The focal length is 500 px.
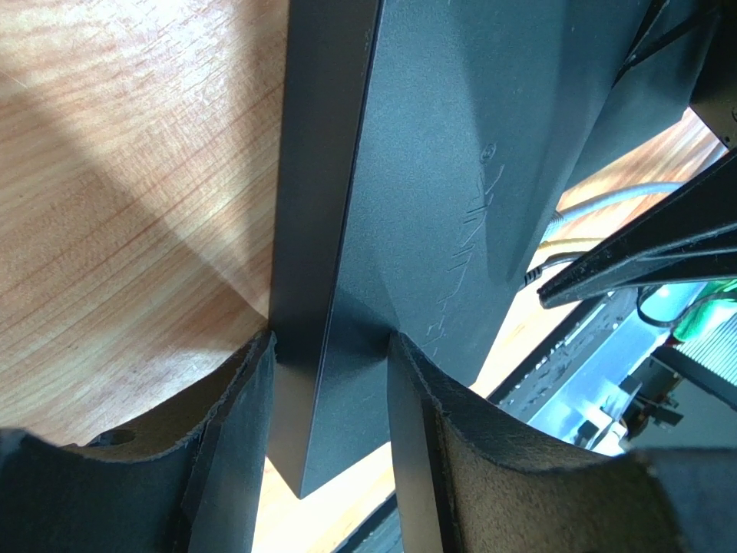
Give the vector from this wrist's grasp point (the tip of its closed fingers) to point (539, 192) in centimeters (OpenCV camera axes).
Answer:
(6.7, -4.8, 1.8)

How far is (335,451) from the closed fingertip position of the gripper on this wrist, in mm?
43

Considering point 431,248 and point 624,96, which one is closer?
point 431,248

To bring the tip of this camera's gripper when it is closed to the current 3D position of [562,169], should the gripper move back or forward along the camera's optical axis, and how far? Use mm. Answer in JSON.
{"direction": "forward", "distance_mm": 20}

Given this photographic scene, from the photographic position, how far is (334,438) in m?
0.16

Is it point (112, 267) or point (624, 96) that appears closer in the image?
point (112, 267)

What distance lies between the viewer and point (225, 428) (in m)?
0.08

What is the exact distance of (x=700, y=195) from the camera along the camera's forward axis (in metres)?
0.14

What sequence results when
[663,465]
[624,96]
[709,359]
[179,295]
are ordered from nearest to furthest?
[663,465], [179,295], [624,96], [709,359]

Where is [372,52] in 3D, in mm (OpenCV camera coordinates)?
(1, -38, 85)

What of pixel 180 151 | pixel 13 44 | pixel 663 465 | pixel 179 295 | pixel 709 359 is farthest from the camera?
pixel 709 359

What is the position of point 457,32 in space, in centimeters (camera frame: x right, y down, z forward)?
(1.7, -4.7, 9.7)

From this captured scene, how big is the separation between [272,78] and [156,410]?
2.69 inches

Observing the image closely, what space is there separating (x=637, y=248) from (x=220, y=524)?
13.8 centimetres

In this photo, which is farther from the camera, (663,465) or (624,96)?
(624,96)

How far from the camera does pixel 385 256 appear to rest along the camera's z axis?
12.2cm

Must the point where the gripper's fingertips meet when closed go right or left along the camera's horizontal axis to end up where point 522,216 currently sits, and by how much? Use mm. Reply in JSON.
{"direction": "right", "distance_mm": 62}

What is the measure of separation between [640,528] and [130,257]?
98mm

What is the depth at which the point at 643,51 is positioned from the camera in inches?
5.91

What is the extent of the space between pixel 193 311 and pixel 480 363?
0.471ft

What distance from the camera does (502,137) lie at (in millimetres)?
130

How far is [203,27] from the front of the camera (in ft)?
0.28

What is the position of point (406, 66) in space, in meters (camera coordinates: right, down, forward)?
(0.007, -0.038, 0.092)

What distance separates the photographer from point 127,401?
0.12 metres

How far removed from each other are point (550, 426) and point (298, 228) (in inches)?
23.70

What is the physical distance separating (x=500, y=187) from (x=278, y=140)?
67mm

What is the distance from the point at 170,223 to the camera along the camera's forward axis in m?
0.10
